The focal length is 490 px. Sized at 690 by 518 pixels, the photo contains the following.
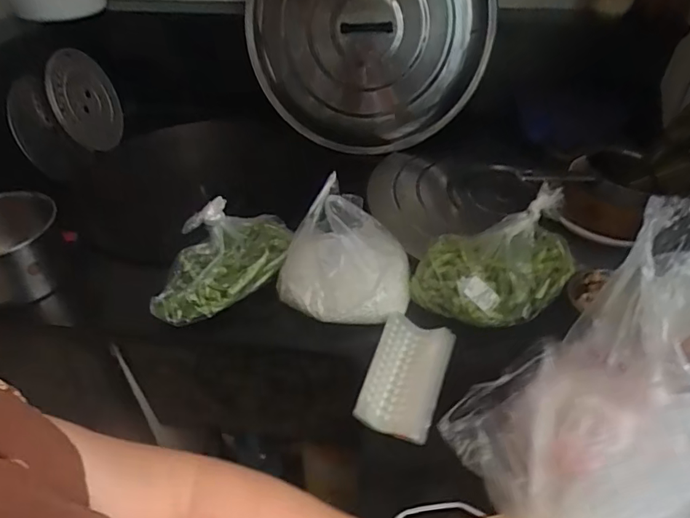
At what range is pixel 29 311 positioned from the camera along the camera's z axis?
0.793 m

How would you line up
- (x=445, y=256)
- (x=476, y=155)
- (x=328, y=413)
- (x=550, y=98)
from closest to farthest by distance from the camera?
1. (x=445, y=256)
2. (x=328, y=413)
3. (x=550, y=98)
4. (x=476, y=155)

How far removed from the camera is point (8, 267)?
0.763 m

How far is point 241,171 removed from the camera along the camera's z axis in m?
1.318

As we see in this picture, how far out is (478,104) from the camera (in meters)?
1.076

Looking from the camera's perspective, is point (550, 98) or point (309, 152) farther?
point (309, 152)

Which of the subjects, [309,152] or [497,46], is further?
[309,152]

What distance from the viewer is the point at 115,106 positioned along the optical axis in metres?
1.312

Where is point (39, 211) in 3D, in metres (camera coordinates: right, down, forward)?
(-0.501, -0.077, 0.804)

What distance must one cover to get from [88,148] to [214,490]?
998 millimetres

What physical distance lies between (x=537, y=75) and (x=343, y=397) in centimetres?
75.4

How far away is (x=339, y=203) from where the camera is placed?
67.7 cm

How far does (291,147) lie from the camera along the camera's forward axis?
122.8 centimetres

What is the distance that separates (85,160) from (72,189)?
10.5cm

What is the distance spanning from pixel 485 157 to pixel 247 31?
24.13 inches

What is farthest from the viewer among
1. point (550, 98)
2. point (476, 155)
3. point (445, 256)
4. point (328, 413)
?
point (476, 155)

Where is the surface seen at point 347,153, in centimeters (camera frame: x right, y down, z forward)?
(0.5, -25.1, 116.6)

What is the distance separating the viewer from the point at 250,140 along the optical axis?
1.252 metres

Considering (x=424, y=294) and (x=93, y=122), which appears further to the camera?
(x=93, y=122)

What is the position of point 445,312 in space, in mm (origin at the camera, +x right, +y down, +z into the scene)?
(152, 80, 741)

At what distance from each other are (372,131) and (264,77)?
398 millimetres

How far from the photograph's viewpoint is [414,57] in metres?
1.014

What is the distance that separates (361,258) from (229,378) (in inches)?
14.53
